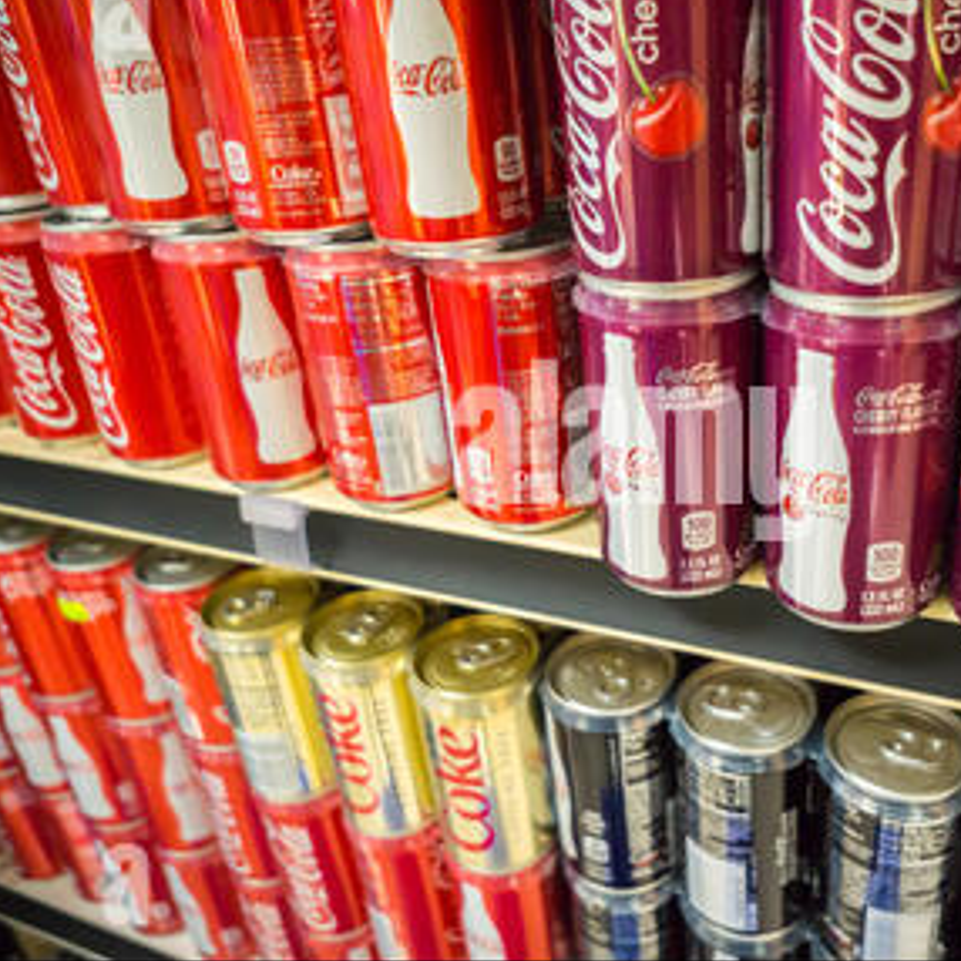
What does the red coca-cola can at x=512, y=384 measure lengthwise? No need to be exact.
The physical length of the red coca-cola can at x=512, y=384 comes to roughly 9 cm.

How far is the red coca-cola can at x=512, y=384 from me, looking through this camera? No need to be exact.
The z-distance from the camera to the red coca-cola can at x=512, y=384 is 35 cm.

